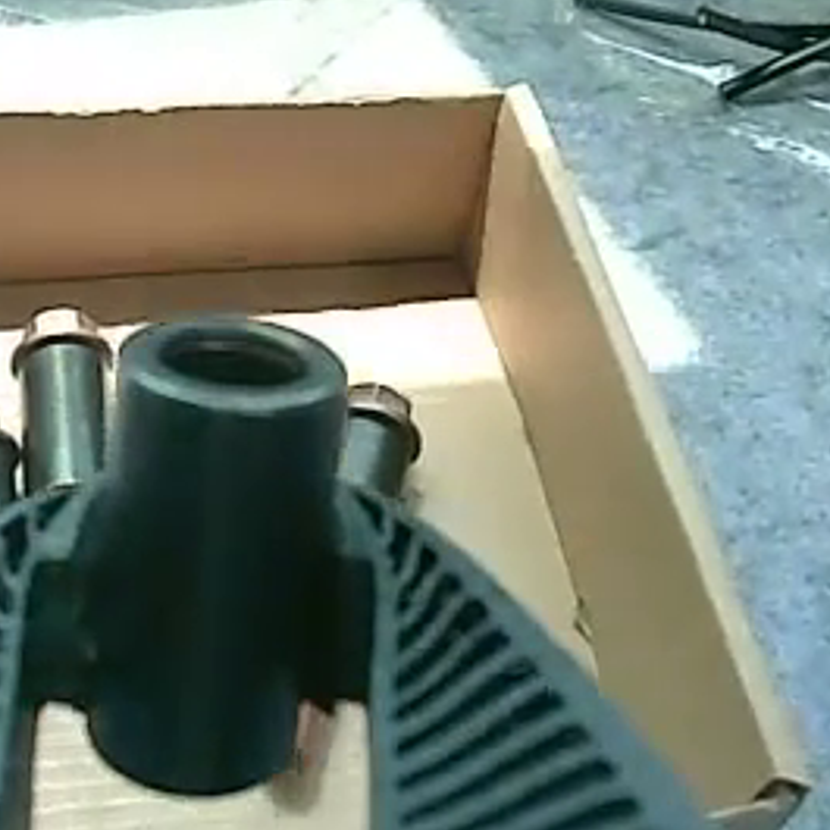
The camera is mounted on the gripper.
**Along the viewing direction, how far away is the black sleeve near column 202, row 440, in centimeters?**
10.6 centimeters

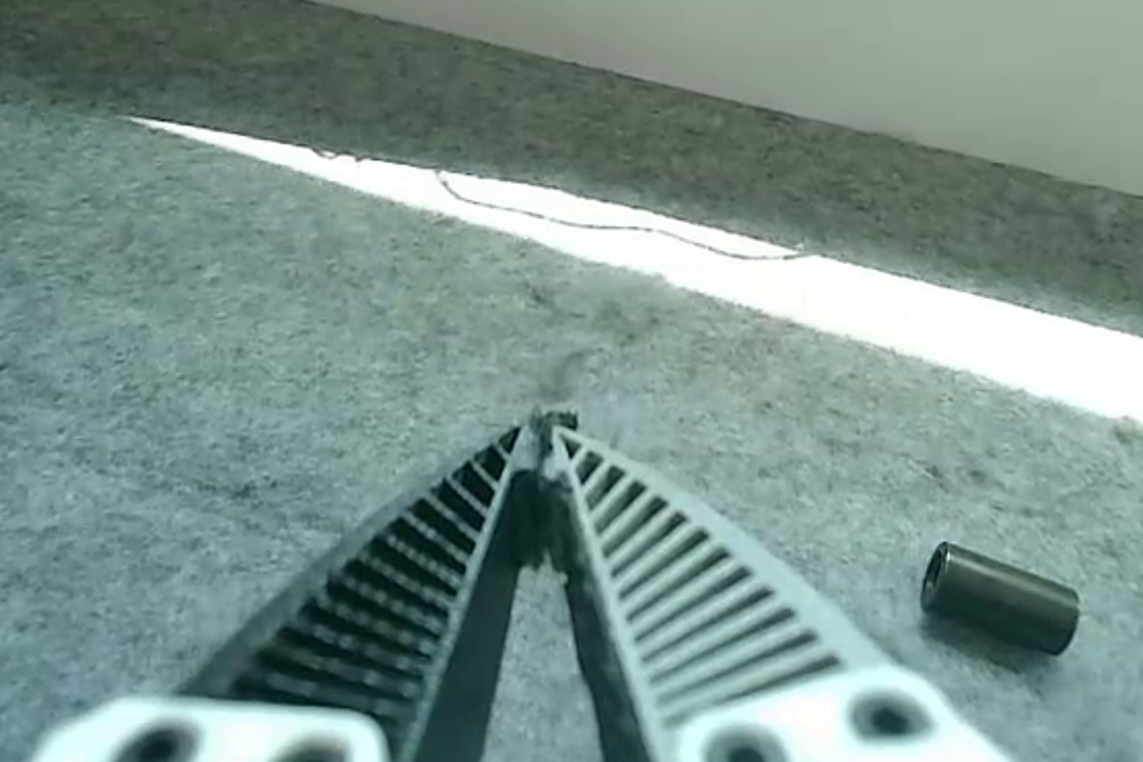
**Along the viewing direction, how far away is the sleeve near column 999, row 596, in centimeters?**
23.8 centimeters

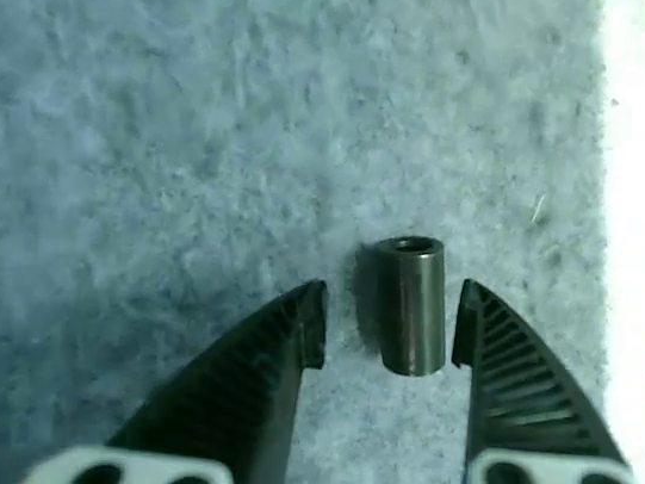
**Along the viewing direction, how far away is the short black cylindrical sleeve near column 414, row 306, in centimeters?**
14.3 centimeters

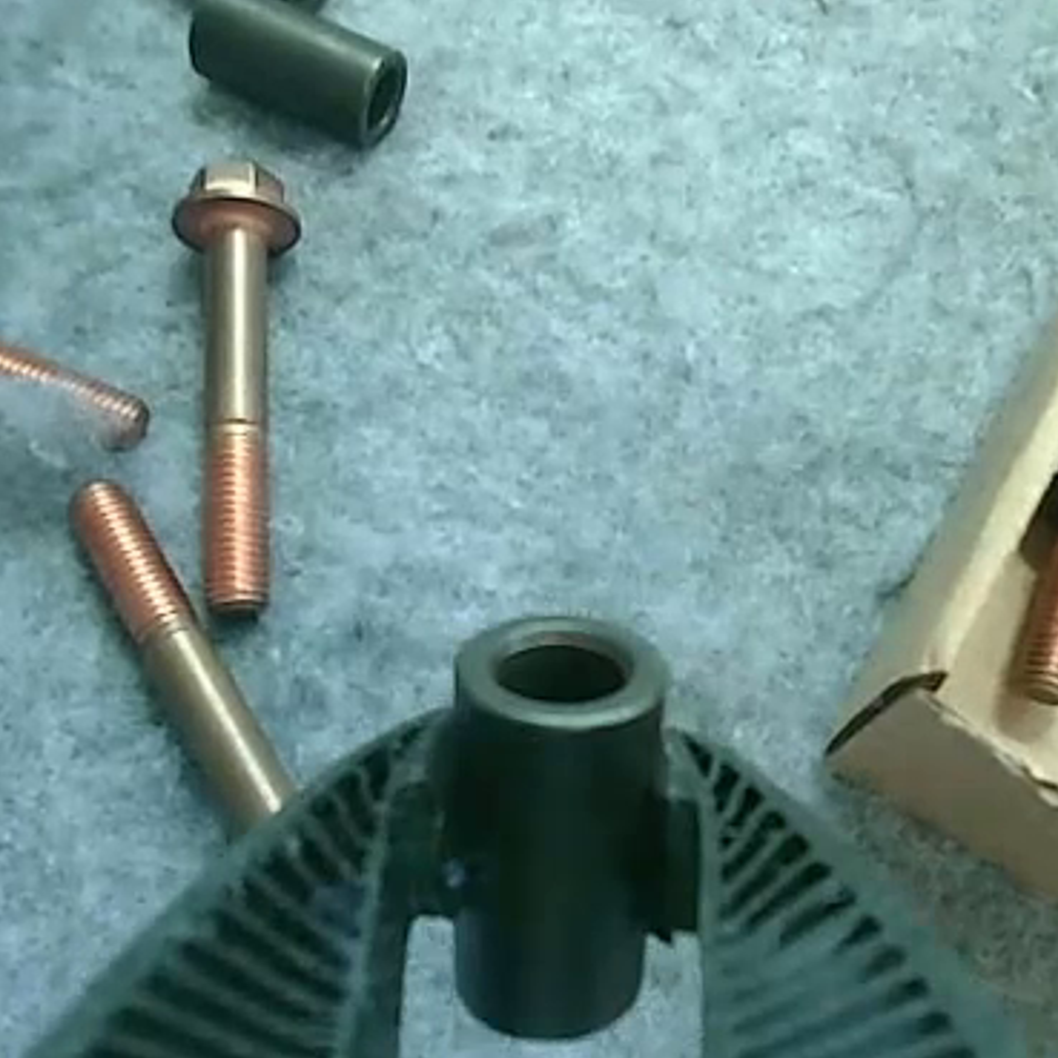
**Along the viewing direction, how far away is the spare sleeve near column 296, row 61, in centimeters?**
22.3 centimeters

